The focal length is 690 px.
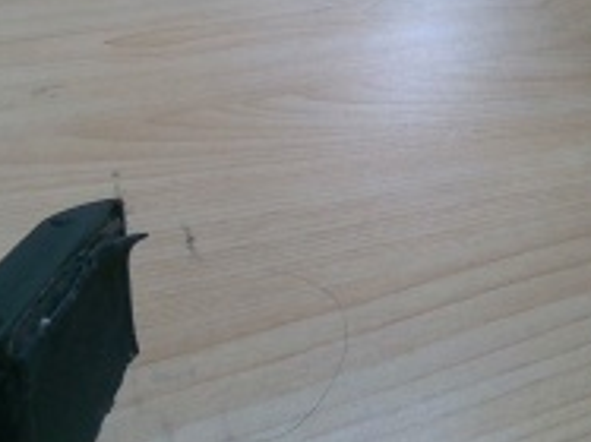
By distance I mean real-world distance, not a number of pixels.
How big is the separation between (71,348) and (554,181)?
0.233 meters

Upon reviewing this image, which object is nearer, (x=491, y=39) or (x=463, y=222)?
(x=463, y=222)

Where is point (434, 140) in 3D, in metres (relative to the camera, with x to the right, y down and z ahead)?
(0.057, -0.033, 0.279)

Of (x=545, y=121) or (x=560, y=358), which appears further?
(x=545, y=121)

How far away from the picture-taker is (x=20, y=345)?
0.066 m

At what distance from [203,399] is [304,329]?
1.52 inches

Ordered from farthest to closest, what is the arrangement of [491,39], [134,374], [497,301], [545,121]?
[491,39]
[545,121]
[497,301]
[134,374]

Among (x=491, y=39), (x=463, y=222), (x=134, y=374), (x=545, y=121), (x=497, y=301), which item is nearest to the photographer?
(x=134, y=374)

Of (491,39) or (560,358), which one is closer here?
(560,358)

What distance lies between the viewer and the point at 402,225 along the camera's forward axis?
0.817 feet

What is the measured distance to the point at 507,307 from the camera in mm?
230

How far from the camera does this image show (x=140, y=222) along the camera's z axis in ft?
0.789

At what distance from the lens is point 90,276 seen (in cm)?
8.1

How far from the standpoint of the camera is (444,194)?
0.855 ft

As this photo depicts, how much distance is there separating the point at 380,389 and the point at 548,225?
3.80 inches

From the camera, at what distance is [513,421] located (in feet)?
0.669

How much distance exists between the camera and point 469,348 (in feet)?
0.718

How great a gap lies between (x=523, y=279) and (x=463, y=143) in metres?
0.067

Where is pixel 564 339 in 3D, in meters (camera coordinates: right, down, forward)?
(0.087, 0.038, 0.223)

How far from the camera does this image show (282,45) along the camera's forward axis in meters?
0.313

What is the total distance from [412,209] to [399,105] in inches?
2.30

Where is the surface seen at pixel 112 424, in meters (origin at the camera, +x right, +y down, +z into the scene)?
(-0.052, 0.057, 0.194)
